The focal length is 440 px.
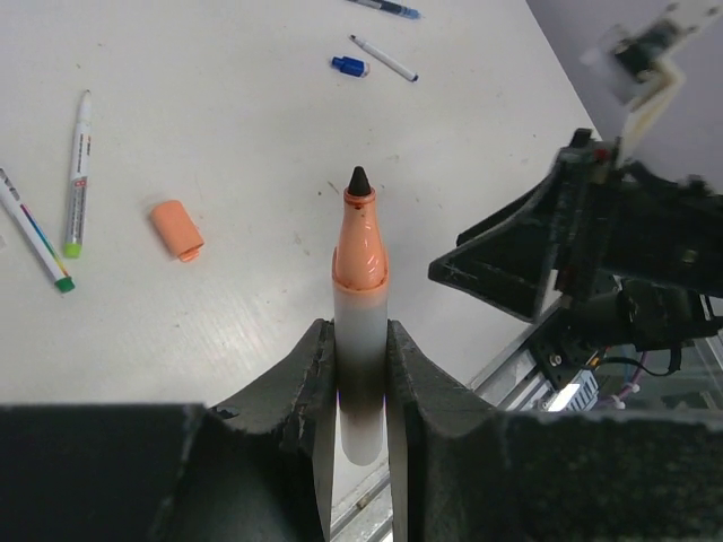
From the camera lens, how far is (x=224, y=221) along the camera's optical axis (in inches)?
14.17

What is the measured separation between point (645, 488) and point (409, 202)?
1.447 feet

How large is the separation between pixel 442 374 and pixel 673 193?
0.22 metres

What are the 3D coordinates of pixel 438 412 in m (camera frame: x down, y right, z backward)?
(0.023, 0.013, -0.074)

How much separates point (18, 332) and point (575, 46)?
78.6 cm

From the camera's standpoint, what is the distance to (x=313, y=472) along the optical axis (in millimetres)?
77

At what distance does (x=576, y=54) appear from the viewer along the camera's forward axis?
0.68 m

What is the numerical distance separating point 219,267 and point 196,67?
179mm

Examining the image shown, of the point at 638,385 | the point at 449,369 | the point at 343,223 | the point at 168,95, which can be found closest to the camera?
the point at 343,223

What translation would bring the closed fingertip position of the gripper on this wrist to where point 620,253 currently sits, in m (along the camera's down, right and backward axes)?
(-0.030, 0.146, -0.098)

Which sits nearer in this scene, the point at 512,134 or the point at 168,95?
the point at 168,95

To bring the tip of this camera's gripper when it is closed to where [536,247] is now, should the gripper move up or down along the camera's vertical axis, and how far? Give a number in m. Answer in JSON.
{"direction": "up", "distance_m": 0.034}

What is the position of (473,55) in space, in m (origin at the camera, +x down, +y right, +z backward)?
(-0.288, 0.146, -0.576)

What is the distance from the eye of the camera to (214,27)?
39.8 cm

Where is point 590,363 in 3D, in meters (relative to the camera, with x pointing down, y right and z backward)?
(0.106, 0.275, -0.531)

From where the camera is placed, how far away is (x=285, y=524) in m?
0.07

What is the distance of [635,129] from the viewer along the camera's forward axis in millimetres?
229

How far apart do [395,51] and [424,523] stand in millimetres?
530

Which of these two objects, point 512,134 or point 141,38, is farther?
point 512,134

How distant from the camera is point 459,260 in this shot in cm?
28.5

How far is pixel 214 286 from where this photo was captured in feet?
1.13

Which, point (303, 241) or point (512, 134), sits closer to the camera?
point (303, 241)

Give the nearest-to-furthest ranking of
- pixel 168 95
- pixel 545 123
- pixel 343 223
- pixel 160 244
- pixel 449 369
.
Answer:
pixel 343 223, pixel 160 244, pixel 168 95, pixel 449 369, pixel 545 123

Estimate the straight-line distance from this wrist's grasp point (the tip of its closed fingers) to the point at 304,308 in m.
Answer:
0.23

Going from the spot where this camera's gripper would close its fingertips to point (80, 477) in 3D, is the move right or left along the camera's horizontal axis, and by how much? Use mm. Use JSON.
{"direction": "left", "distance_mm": 20}

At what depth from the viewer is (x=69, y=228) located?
299mm

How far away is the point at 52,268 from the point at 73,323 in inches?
1.53
